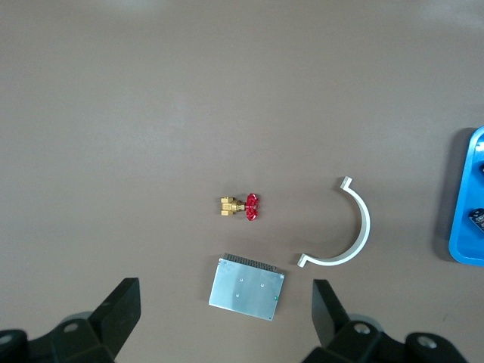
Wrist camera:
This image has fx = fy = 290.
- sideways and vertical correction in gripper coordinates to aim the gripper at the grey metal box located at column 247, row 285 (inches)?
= 0.6 to the right / 6.6 down
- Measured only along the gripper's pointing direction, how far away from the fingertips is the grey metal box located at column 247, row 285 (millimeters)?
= 389
